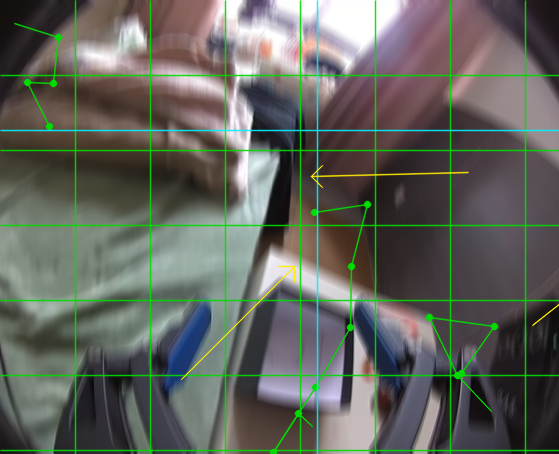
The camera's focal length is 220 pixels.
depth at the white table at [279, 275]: 296 millimetres
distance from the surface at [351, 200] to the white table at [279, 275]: 1532 millimetres
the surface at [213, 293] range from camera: 237 millimetres
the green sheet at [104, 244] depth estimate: 187 millimetres
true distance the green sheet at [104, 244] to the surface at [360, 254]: 1271 millimetres
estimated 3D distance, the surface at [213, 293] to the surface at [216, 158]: 210 millimetres
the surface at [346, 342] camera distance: 217 millimetres
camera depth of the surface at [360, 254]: 1255 millimetres
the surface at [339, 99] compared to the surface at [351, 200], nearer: the surface at [339, 99]
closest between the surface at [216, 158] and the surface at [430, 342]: the surface at [216, 158]
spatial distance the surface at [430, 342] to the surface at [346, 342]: 321 millimetres
